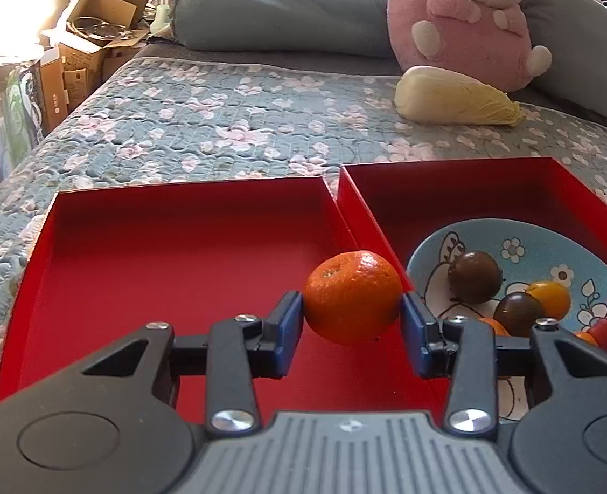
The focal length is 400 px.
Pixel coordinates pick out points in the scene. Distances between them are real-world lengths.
Q1. I'm wondering how far the point at (549, 227) is from the point at (184, 189). Tell me briefly.
A1. They're about 34.3 cm apart.

Q2. Any idea how far the point at (595, 226) is from the point at (603, 228)? Tell me briefly.
A2. Roughly 1.0 cm in a straight line.

Q3. dist the point at (579, 446) to the point at (401, 173)? Tell me briefly.
A3. Approximately 29.1 cm.

